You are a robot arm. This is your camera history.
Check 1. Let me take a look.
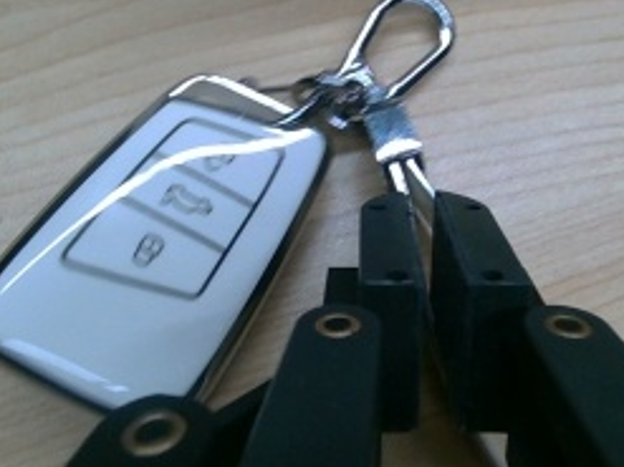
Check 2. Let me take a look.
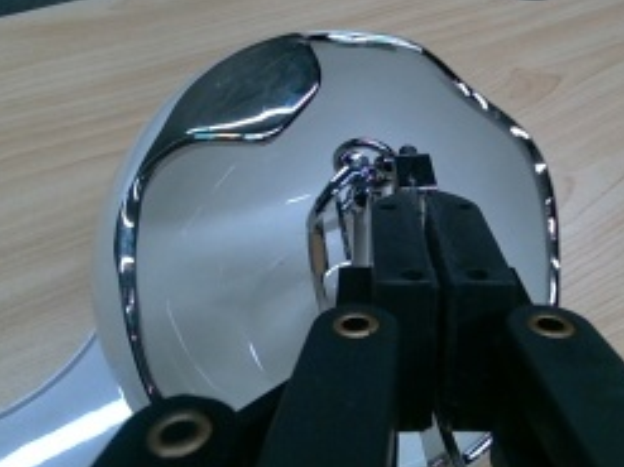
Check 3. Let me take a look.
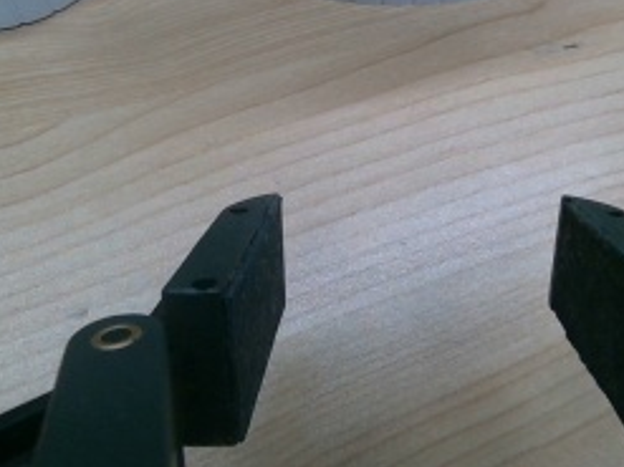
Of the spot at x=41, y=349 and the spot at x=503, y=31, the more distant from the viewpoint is the spot at x=503, y=31.
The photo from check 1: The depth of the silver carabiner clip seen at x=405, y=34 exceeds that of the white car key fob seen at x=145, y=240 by 4 cm.
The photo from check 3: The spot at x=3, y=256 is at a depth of 13 cm.
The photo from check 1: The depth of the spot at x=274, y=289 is 12 cm.
